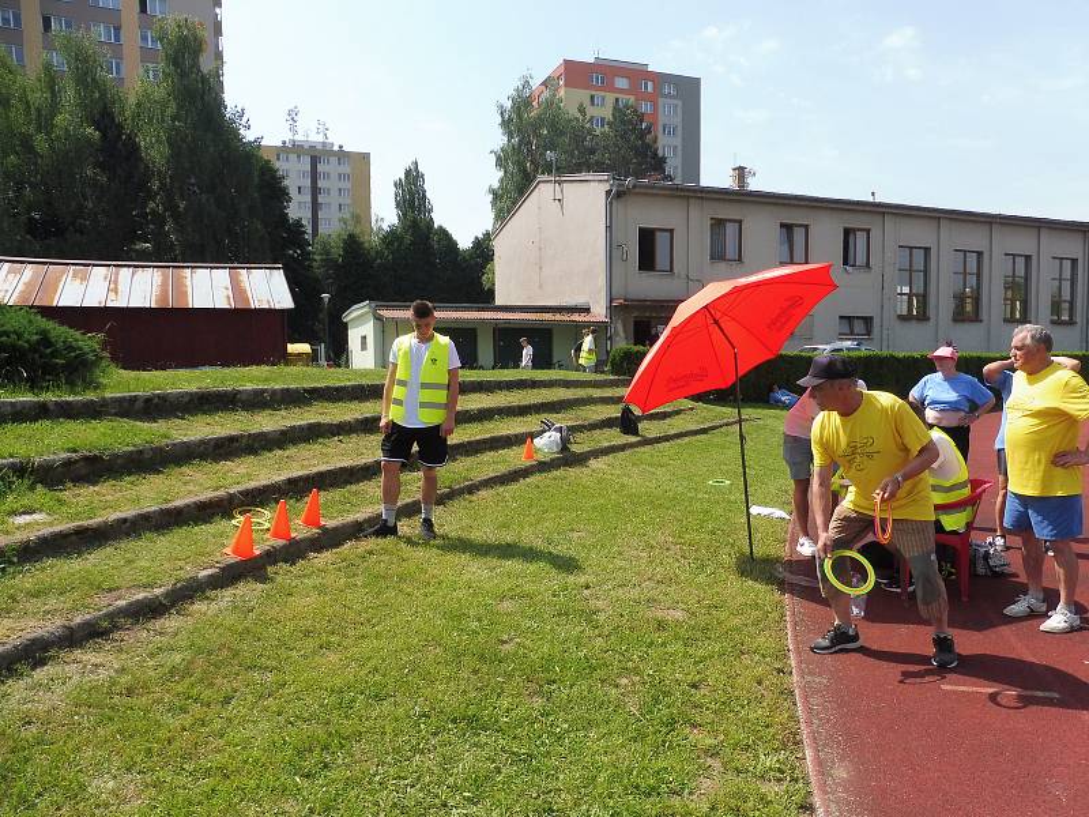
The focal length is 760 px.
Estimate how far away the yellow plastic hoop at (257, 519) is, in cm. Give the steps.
Endpoints: (232, 516), (271, 520)
True span ≈ 32.2 cm
Apparent span = √((271 − 232)² + (520 − 516)²) = 39 px
Depth = focal length × true span / apparent span = 760 × 32.2 / 39 = 627.5 cm
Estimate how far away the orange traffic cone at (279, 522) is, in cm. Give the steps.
Endpoints: (282, 499), (281, 541)
True span ≈ 32.1 cm
Apparent span = √((282 − 281)² + (541 − 499)²) = 42 px
Depth = focal length × true span / apparent span = 760 × 32.1 / 42 = 580.9 cm
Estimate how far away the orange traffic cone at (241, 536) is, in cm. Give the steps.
Endpoints: (250, 514), (227, 556)
True span ≈ 34.1 cm
Apparent span = √((250 − 227)² + (556 − 514)²) = 48 px
Depth = focal length × true span / apparent span = 760 × 34.1 / 48 = 539.9 cm
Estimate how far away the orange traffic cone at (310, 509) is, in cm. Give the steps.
Endpoints: (313, 488), (317, 528)
True span ≈ 33.0 cm
Apparent span = √((317 − 313)² + (528 − 488)²) = 40 px
Depth = focal length × true span / apparent span = 760 × 33.0 / 40 = 627.0 cm
